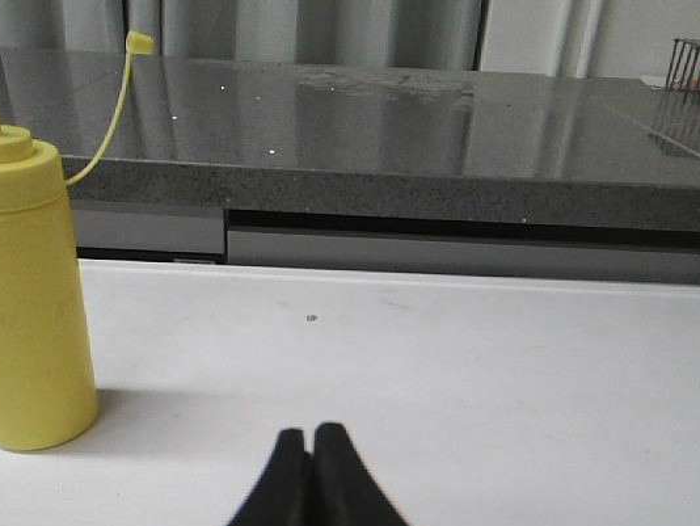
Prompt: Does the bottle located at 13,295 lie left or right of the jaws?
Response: I'd say left.

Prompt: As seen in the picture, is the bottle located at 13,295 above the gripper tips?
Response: Yes.

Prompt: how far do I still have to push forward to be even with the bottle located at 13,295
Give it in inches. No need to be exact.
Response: 8 in or so.

